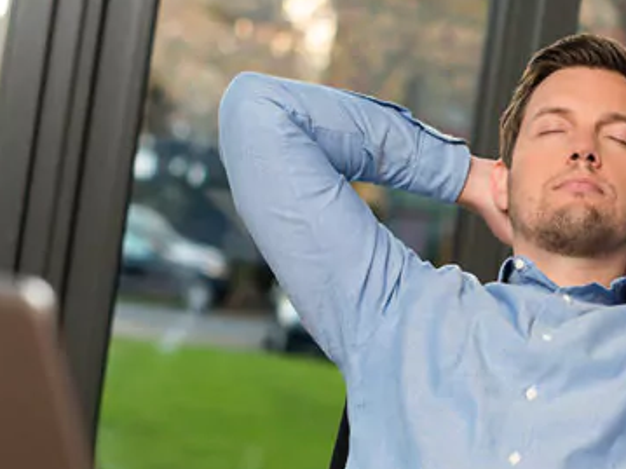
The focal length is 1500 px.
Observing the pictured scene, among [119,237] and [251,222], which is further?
[119,237]

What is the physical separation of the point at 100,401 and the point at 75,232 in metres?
0.33

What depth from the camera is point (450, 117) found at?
300 centimetres

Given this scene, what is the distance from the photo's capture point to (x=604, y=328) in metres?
2.05

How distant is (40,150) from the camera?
276 cm

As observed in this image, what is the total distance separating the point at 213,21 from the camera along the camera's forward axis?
2.94 metres

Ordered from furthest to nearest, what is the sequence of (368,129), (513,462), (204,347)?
1. (204,347)
2. (368,129)
3. (513,462)

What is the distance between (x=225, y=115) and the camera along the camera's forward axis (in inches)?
90.3

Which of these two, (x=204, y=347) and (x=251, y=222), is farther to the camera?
(x=204, y=347)

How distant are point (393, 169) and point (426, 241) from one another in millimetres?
641

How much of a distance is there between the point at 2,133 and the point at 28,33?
7.2 inches

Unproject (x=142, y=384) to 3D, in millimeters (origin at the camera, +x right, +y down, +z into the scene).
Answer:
(-330, 291, 2945)

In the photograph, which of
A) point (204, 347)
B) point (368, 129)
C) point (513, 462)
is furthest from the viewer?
point (204, 347)

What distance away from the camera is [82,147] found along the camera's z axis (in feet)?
9.12

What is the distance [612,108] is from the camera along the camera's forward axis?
2.24m

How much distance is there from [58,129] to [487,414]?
3.73 ft

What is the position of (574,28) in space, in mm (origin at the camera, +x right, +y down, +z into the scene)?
(518, -409, 2961)

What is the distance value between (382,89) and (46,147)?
68 centimetres

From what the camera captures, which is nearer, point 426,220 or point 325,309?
point 325,309

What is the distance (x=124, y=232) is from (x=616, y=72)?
995mm

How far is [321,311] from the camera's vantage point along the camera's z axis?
216cm

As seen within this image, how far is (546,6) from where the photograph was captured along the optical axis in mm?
2945

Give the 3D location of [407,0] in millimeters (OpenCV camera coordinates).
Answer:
(189, -467, 3012)
